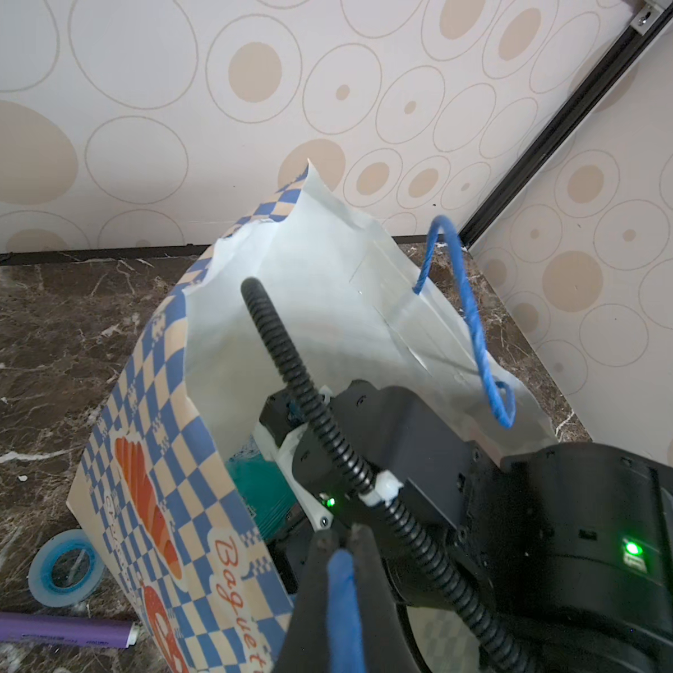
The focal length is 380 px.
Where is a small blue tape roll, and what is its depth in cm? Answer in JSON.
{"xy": [54, 597], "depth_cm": 27.9}
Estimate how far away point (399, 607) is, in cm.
19.3
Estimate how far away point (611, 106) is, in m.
0.612
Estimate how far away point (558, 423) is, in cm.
62.4
